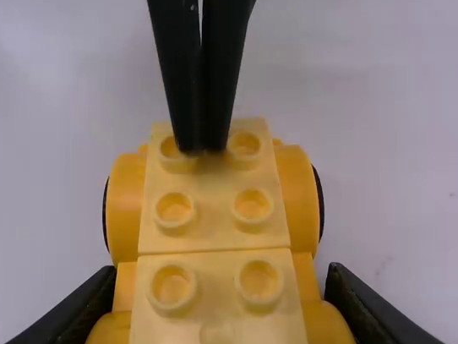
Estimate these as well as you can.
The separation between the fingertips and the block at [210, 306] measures 0.036 meters.
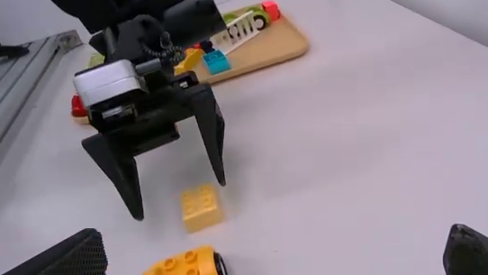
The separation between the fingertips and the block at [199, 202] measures 0.237 meters.
